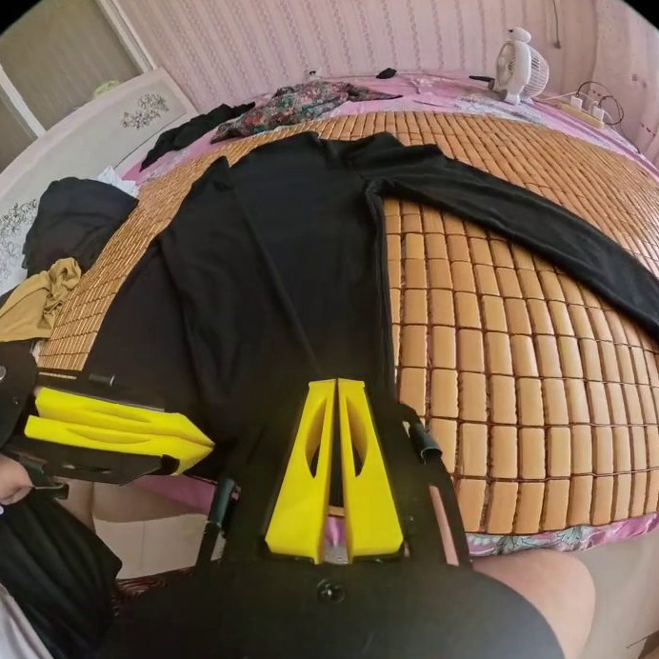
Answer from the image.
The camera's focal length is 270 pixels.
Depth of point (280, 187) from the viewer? 38.4 cm
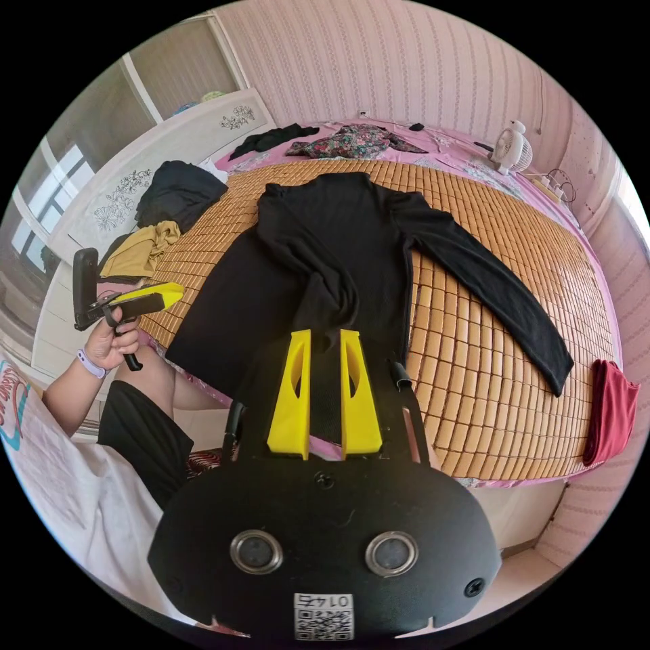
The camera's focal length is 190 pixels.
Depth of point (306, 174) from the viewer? 49.7 cm
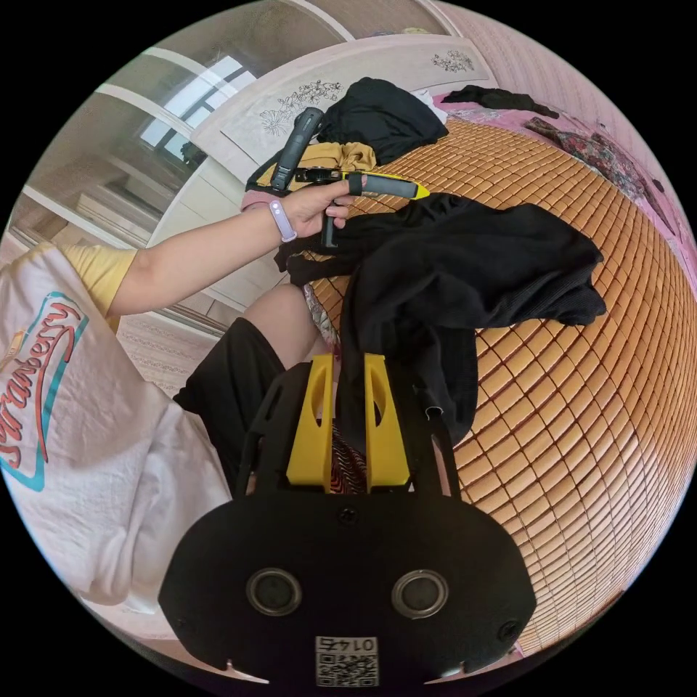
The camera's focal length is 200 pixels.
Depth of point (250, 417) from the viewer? 26.8 cm
